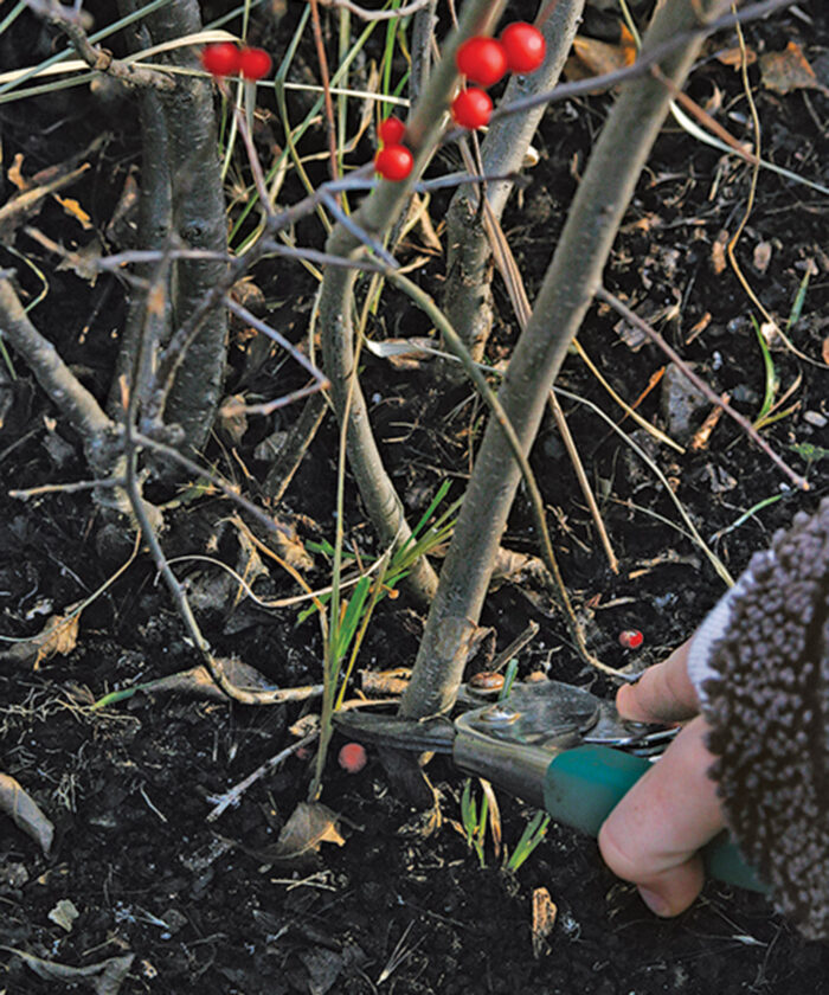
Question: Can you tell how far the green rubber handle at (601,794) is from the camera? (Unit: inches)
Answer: roughly 23.2 inches

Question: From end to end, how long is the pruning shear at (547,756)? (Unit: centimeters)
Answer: roughly 20.6 centimeters

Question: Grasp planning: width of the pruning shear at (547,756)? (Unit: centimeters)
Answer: roughly 5.6 centimeters

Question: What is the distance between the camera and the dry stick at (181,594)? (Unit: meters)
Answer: roughly 0.597 meters

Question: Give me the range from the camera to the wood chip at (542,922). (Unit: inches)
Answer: roughly 27.0 inches

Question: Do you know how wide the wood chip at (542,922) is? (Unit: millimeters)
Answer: roughly 10 millimeters

